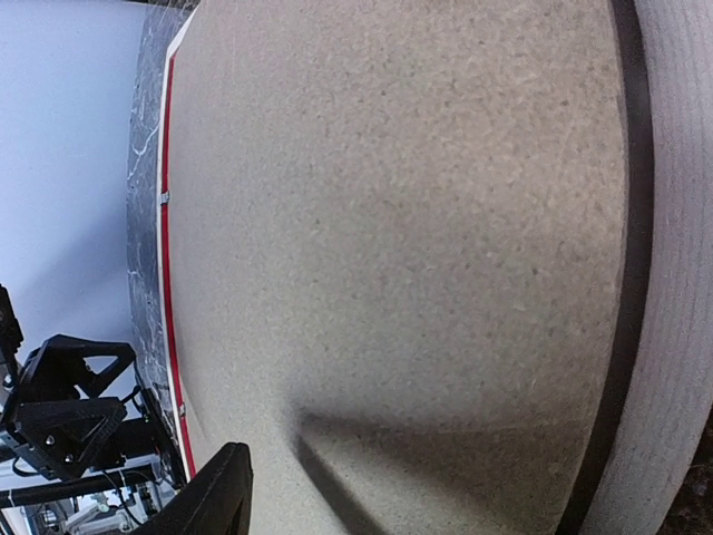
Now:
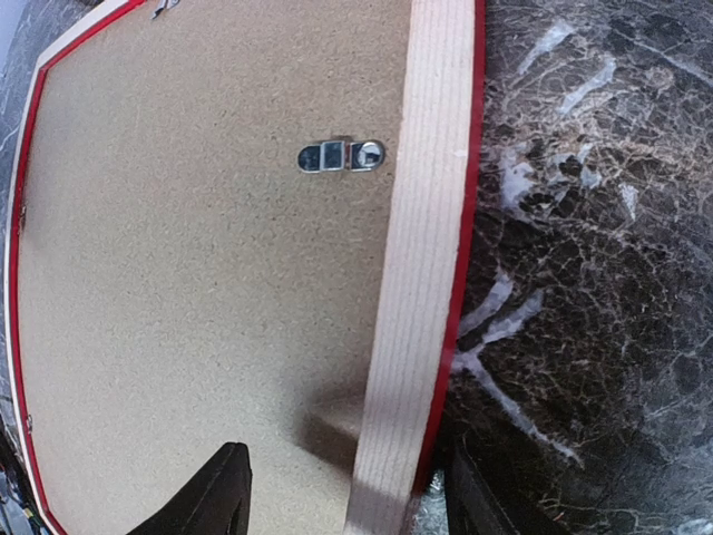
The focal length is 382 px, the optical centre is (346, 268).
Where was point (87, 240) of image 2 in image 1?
[238, 207]
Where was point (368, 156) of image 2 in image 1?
moved
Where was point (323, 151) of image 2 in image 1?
moved
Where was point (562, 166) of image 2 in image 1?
out of view
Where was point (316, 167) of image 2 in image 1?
moved
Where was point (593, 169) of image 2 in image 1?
out of view
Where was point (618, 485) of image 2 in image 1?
out of view
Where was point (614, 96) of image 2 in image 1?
out of view
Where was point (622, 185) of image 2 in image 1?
out of view
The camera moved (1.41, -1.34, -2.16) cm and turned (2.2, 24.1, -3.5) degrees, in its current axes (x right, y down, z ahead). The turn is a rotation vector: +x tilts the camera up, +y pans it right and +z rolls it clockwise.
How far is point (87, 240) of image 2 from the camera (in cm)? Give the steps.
Same point in image 1: (238, 207)
Lens distortion: too large to triangulate
Estimated depth ≈ 15.8 cm
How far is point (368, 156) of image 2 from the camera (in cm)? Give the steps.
Same point in image 1: it moved, so can't triangulate
Estimated depth ≈ 9.4 cm
